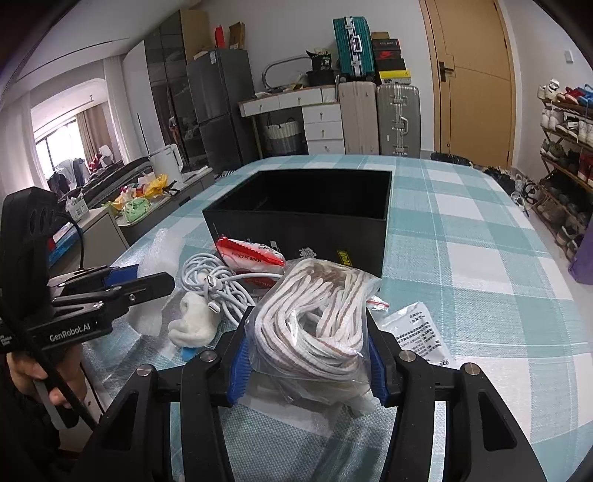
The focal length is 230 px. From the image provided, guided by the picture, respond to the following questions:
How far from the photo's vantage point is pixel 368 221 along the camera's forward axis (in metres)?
0.155

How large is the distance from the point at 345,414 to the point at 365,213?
21.9cm

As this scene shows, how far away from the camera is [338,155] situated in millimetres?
582

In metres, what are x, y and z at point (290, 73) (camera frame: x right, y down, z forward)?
(-0.172, -1.833, 1.725)

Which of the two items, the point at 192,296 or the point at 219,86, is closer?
the point at 192,296

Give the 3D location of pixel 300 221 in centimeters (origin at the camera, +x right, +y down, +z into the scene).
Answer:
(-0.6, -2.8, 17.6)

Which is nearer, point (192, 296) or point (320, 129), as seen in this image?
point (192, 296)

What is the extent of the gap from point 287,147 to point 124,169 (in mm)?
1503

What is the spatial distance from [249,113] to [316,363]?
231.4cm

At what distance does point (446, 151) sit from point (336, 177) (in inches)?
89.84

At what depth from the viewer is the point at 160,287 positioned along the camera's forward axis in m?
0.146

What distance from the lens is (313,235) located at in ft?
0.593

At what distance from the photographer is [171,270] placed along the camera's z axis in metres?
0.164

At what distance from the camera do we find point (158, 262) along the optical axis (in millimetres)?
157

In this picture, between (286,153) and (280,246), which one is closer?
(280,246)

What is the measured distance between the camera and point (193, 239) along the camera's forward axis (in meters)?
0.317

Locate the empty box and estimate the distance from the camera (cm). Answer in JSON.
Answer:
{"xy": [304, 223], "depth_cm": 17.6}

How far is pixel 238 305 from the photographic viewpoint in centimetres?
15.3
